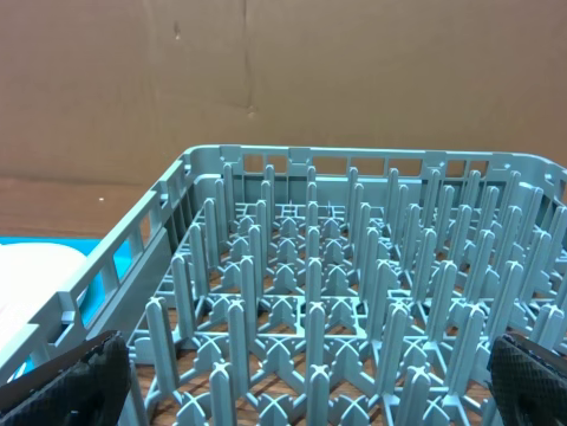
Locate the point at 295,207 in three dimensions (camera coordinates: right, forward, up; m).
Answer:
(0.019, 0.550, 0.008)

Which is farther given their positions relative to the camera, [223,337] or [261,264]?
[261,264]

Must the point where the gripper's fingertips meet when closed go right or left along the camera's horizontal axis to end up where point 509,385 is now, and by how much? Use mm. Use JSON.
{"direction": "right", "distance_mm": 45}

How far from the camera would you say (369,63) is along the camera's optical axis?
54.0cm

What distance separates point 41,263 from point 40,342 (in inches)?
9.43

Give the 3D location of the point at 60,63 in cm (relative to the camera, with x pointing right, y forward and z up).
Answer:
(-33.5, 59.6, 22.6)

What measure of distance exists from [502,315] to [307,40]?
16.82 inches

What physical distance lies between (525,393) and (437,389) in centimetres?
22.1

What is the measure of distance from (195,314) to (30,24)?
20.44 inches

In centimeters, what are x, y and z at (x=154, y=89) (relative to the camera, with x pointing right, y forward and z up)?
(-19.5, 59.4, 18.8)

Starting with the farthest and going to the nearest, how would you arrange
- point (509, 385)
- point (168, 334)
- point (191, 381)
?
point (191, 381)
point (168, 334)
point (509, 385)

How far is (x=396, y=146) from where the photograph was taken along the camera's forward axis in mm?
584

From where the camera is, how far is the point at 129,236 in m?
0.338

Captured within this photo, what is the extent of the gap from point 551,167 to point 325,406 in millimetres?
452

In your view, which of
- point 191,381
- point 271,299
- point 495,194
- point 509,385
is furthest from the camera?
point 495,194

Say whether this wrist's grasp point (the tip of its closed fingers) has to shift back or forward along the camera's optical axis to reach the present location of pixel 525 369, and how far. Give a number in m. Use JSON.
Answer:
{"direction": "back", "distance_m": 0.018}

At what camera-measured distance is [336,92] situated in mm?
562

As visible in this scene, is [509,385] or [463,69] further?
[463,69]

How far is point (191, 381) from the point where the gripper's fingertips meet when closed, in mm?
231

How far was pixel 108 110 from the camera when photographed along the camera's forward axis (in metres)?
0.619

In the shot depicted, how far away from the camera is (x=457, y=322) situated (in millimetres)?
323

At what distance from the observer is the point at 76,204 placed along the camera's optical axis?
606mm

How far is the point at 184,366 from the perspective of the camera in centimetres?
31.3

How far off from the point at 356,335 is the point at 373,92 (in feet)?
1.205

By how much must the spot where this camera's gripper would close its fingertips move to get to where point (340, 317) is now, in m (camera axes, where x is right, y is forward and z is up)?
(0.047, 0.256, -0.062)

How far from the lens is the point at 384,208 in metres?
0.537
